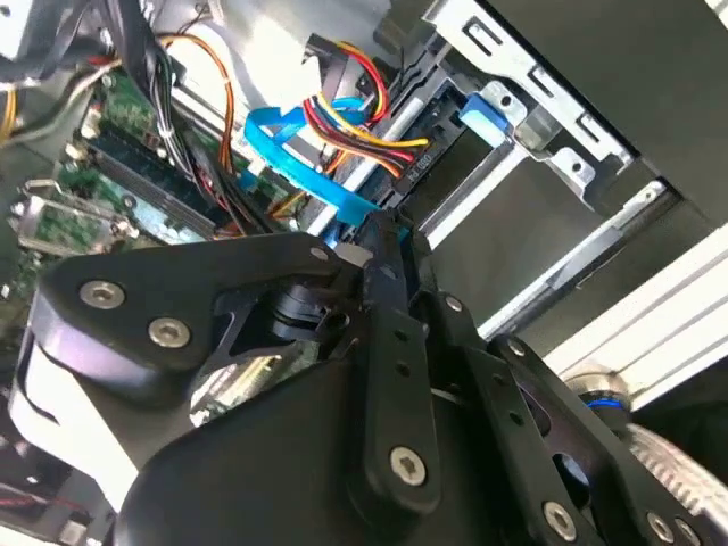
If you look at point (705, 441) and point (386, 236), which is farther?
point (705, 441)

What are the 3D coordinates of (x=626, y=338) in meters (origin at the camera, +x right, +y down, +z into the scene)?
(0.236, 0.060, 0.400)

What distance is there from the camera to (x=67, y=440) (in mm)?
71

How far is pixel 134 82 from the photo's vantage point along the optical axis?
218 millimetres

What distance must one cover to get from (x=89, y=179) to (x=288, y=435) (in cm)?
32.9

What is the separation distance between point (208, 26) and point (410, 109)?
18.7cm

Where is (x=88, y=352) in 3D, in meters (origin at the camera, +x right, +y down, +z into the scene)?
(-0.040, 0.012, 0.065)

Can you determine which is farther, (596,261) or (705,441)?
(705,441)

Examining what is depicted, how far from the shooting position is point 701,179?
0.473ft

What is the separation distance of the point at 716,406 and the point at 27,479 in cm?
79.9

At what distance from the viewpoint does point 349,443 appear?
69 millimetres

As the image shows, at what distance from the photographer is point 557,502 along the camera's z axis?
0.069 m

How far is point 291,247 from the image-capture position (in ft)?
0.357

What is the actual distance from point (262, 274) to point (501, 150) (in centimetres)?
11.0

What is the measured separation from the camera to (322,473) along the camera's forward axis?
64mm

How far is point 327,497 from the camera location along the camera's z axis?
0.061m

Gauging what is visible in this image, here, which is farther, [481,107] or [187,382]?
[481,107]

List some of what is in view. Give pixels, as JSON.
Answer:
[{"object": "flat blue wire", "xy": [298, 170]}]
